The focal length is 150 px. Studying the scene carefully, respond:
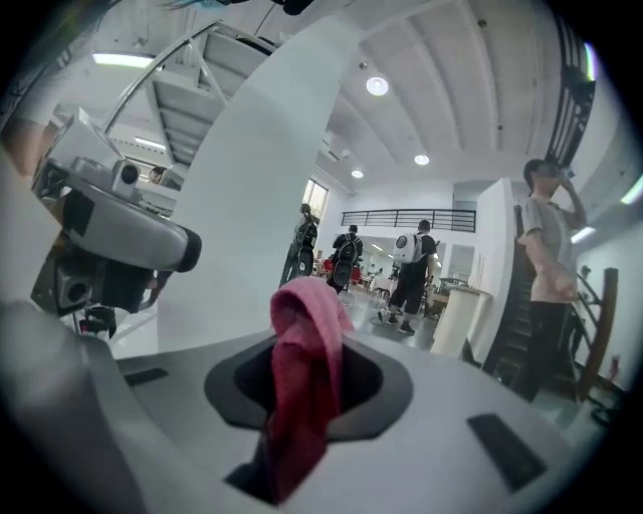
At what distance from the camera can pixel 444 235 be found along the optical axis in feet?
14.051

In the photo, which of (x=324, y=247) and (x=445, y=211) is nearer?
(x=445, y=211)

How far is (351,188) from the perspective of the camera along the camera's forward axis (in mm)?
7670

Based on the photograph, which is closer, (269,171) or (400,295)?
(269,171)

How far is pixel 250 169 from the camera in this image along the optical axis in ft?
1.016

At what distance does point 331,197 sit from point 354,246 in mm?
5479

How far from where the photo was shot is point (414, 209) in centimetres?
530.3

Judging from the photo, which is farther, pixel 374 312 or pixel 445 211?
pixel 445 211

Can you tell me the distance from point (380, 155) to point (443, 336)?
6680 mm

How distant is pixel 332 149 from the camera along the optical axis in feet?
18.328

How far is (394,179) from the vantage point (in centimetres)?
621.8

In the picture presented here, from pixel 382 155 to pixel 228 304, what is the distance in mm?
7160

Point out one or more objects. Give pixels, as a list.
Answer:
- cloth (306, 361)

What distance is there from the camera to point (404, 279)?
2.008 metres

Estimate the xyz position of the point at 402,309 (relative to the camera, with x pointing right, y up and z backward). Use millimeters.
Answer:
(1226, -796, -2005)

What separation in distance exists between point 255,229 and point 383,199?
287.01 inches

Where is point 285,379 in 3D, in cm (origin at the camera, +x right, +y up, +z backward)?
(-1.9, -7.3, -7.3)

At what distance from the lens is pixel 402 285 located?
79.97 inches
